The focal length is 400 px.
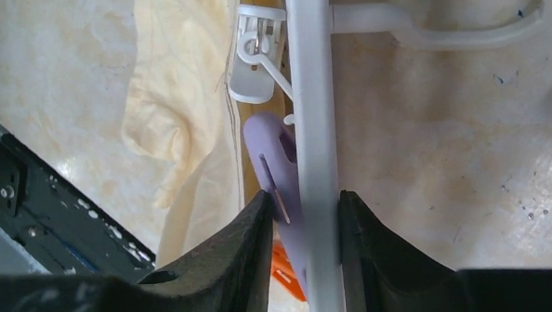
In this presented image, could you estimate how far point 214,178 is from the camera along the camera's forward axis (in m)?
0.307

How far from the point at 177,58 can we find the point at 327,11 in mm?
214

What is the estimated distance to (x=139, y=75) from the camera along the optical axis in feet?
1.095

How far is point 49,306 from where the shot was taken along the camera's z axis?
0.035 metres

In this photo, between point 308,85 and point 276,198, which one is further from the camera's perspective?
point 276,198

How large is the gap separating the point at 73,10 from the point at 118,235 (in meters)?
0.205

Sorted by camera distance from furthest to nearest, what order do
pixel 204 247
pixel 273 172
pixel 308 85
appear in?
pixel 273 172 → pixel 308 85 → pixel 204 247

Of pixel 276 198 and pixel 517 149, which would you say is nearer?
pixel 276 198

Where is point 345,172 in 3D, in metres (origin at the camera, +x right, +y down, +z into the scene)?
(0.046, 0.011, 0.262)

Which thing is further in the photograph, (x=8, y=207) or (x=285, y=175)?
(x=8, y=207)

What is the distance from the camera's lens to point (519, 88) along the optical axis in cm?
19.6

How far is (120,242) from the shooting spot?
0.404 metres

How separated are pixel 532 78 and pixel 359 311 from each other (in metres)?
0.173

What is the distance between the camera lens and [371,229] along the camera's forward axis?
100 mm

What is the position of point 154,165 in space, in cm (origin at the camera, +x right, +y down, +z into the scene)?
(-10.1, 0.8, 35.3)

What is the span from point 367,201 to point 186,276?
199 millimetres

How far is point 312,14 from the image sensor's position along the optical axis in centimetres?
11.6

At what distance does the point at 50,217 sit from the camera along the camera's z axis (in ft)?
1.477

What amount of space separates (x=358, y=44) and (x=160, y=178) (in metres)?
0.207

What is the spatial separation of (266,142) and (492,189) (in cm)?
14.8

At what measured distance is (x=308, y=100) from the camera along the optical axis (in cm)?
12.2

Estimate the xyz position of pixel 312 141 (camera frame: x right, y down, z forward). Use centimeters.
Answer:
(1.2, -0.5, 12.5)

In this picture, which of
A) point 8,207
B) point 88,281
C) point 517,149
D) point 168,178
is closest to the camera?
point 88,281
